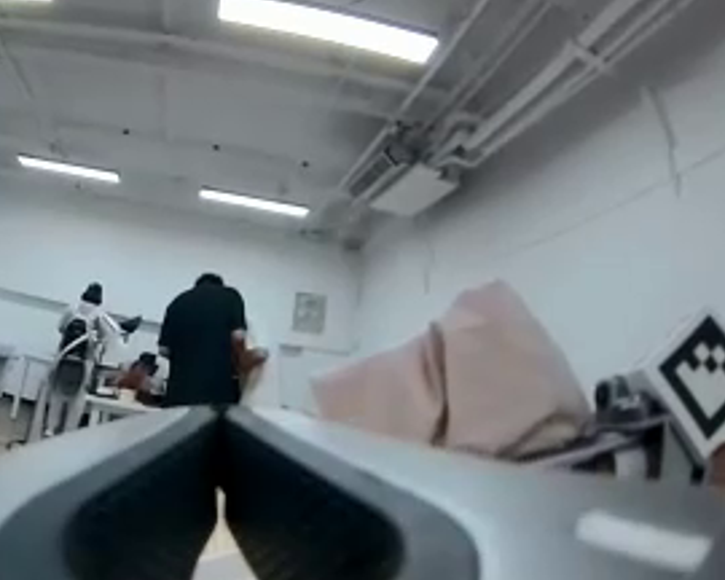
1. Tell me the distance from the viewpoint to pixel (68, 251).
4.07 m.
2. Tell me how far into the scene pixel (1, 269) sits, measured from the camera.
3.66 m.
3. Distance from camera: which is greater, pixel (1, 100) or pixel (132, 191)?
Pixel (132, 191).
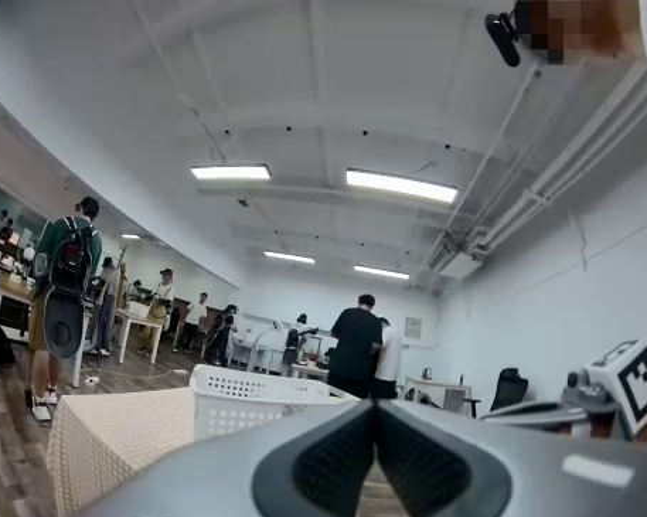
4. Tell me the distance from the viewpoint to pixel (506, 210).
2.55 m.
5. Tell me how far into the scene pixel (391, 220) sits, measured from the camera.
3.73 m.
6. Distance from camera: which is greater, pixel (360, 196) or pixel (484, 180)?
Pixel (360, 196).
